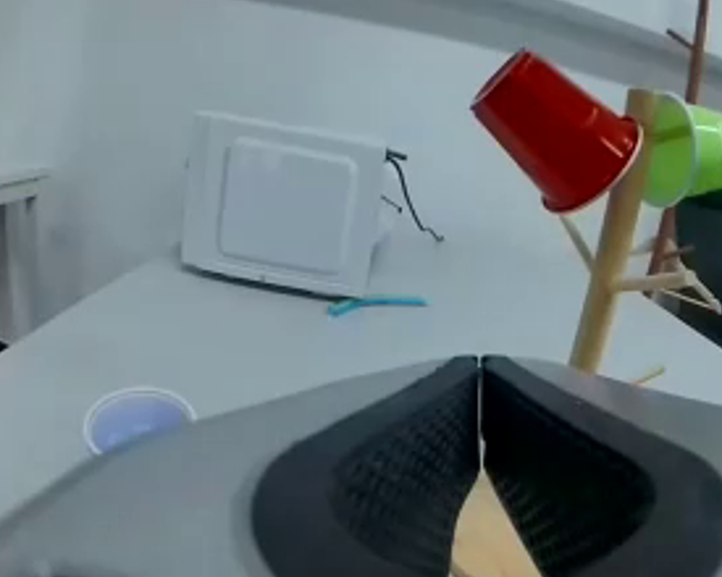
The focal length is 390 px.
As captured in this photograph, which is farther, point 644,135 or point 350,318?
point 350,318

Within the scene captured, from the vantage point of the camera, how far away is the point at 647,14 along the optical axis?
0.737m

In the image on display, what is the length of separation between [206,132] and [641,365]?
2.430 feet

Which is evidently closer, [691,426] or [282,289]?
[691,426]

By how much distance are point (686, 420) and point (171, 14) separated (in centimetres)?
141.3

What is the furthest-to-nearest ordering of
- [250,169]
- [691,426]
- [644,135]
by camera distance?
[250,169] → [644,135] → [691,426]

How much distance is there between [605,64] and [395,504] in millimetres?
1321

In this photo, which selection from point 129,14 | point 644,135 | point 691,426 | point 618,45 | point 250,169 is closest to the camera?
point 691,426

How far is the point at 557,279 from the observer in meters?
0.871

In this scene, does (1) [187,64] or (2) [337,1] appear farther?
(1) [187,64]

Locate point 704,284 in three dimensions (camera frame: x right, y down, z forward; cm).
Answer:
(115.3, 6.8, 106.1)

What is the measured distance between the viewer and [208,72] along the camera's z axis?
3.471 feet

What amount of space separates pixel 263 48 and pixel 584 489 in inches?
48.47

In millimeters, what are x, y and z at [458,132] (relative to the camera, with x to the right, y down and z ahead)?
(268, -442, 1047)

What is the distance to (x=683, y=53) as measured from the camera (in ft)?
2.682

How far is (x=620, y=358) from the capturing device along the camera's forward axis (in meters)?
0.542

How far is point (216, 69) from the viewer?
41.48 inches

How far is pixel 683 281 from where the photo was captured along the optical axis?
148mm

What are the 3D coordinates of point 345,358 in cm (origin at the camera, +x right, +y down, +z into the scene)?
(-2.0, 8.6, 51.9)

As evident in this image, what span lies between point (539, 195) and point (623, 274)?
995 mm

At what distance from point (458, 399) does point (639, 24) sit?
4.066 ft

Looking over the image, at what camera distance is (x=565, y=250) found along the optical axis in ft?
3.707

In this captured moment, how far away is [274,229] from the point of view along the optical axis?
605 millimetres
